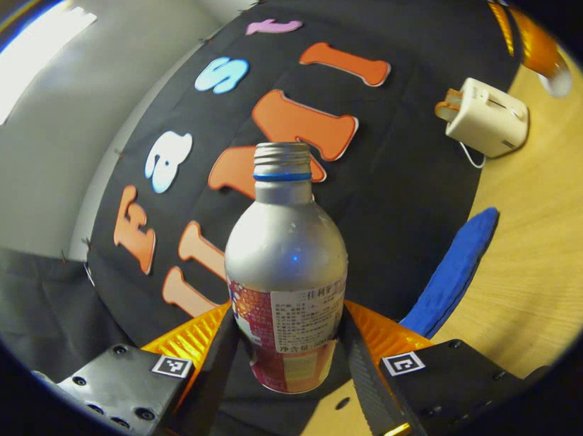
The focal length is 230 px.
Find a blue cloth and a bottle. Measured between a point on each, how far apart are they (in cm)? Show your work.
Blue cloth: at (442, 295), depth ≈ 30.7 cm
Bottle: at (285, 256), depth ≈ 8.5 cm
Difference in the image plane ≈ 33.2 cm
Depth difference = 30.7 - 8.5 = 22.2 cm
Distance = √(difference in the image plane² + depth difference²) = √(33.2² + 22.2²) = 39.9 cm
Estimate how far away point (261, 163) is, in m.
0.093
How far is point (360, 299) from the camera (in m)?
0.425
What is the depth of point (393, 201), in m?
0.459
